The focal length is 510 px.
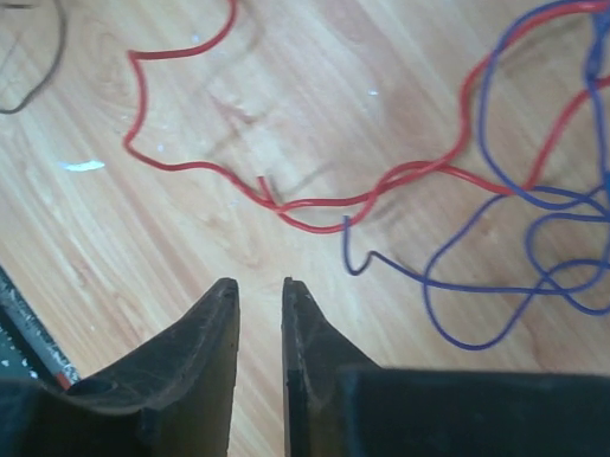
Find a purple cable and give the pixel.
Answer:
[488,294]

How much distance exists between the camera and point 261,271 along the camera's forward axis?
240mm

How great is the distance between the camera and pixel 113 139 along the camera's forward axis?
0.251 meters

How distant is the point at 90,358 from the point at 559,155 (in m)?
0.277

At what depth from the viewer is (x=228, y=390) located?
0.117 meters

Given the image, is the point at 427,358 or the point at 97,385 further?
the point at 427,358

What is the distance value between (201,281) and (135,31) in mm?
123

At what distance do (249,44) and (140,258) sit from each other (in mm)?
127

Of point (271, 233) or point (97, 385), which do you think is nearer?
point (97, 385)

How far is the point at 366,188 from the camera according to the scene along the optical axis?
0.682ft

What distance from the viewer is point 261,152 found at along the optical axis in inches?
8.72

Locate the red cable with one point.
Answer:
(181, 167)

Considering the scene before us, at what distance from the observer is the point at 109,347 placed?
11.77 inches

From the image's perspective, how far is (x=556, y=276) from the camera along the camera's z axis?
0.190m

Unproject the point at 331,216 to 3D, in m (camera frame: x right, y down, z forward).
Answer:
(0.011, -0.005, 0.218)

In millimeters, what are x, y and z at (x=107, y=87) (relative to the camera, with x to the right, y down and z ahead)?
(-97, -69, 243)

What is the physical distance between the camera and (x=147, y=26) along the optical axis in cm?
22.5

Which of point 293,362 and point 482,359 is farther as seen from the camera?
point 482,359
